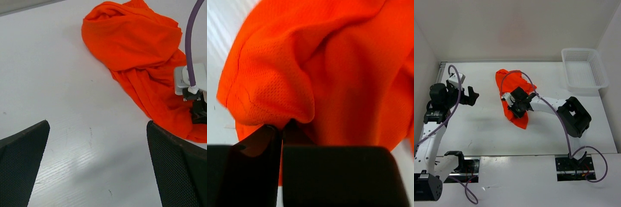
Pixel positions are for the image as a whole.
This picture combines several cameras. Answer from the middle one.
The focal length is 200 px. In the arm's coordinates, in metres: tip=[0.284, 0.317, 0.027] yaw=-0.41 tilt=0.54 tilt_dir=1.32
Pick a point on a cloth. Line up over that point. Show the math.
Cloth: at (277, 102)
Spot straight below the gripper: (286, 103)
Gap right in the picture ≈ 0.001 m
Gap up in the picture ≈ 0.022 m
Picture right, in the arm's axes = (cos(yaw), sin(yaw)) = (cos(-0.41), sin(-0.41)) = (0.917, -0.399)
Picture up, in the arm's axes = (-sin(yaw), cos(yaw)) = (0.399, 0.917)
Move = gap right · picture right + gap up · picture up = 0.001 · (0.917, -0.399) + 0.022 · (0.399, 0.917) = (0.010, 0.020) m
Target = tip + move = (0.284, 0.317) + (0.010, 0.020) = (0.294, 0.337) m
Length of the move = √(0.010² + 0.020²) = 0.022 m
Already lined up (within 0.02 m)? 0.022 ≥ 0.02, so no
